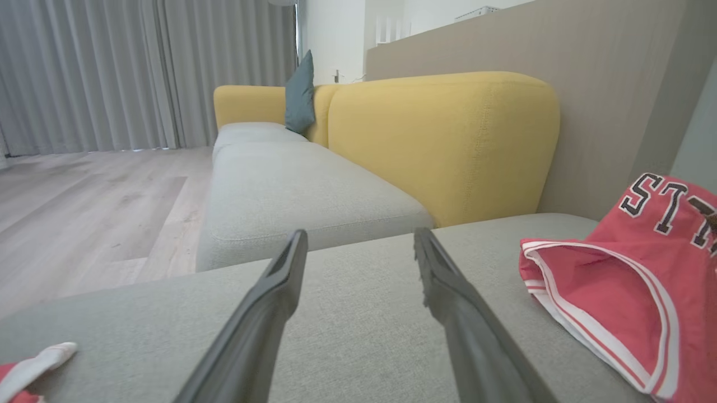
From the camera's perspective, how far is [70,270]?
3.155 feet

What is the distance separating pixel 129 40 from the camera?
8.797ft

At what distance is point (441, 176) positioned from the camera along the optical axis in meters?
0.741

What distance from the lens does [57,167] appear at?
2.257 meters

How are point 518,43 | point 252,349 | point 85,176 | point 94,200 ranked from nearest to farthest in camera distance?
point 252,349, point 518,43, point 94,200, point 85,176

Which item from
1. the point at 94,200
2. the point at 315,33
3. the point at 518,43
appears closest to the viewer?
the point at 518,43

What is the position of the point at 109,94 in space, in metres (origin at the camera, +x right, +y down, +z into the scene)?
(-2.655, -1.276, 2.774)

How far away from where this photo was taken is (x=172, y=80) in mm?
2976

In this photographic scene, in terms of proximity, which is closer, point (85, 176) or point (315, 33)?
point (85, 176)

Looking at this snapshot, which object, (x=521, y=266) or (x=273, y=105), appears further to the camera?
(x=273, y=105)

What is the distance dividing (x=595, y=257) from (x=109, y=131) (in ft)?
13.438

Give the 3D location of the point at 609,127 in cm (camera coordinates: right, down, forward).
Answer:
(61.3, -21.3, 64.4)

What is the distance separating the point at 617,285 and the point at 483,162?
0.441 m

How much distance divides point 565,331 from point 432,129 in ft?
1.970

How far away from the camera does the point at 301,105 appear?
1761 millimetres

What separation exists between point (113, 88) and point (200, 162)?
4.603 ft

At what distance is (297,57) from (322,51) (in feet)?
3.564

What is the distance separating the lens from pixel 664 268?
248 millimetres

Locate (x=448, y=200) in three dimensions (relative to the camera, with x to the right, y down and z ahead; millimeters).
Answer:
(242, -37, 739)

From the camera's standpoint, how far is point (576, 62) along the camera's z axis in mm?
688

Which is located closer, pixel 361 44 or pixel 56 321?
pixel 56 321

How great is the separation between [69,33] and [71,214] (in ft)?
8.102

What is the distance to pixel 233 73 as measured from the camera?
3.184m
